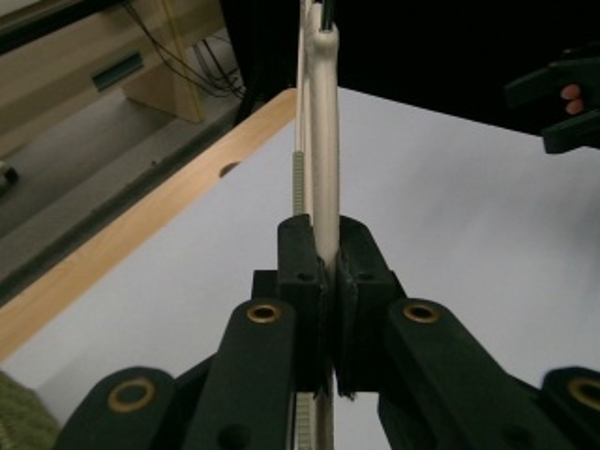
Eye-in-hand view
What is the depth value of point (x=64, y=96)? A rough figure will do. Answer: 135cm.
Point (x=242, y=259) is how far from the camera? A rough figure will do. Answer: 47cm.
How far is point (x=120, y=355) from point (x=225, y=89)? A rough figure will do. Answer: 176cm.
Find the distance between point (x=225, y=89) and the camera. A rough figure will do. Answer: 196cm.
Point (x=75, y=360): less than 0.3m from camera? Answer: Nope.
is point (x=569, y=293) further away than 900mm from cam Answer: Nope.
